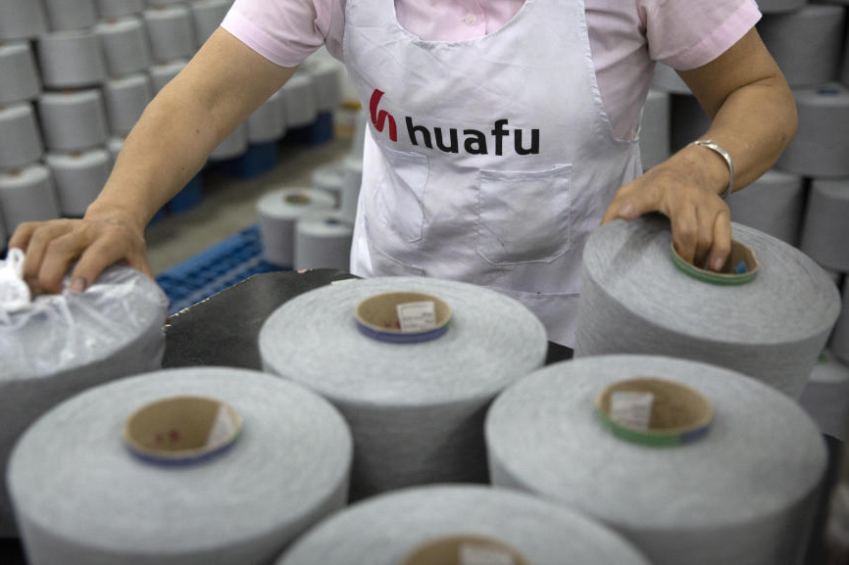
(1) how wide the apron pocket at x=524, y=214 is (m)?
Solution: approximately 0.109 meters
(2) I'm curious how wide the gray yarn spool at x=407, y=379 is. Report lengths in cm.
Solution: approximately 19.6 centimeters
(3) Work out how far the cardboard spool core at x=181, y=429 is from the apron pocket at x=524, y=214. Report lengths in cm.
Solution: approximately 45.7 centimeters
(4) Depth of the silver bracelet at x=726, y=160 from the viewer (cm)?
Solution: approximately 107.8 centimeters
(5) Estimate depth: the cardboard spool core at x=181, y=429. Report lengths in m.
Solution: approximately 0.876 meters
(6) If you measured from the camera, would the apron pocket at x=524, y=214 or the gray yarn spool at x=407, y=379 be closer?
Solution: the gray yarn spool
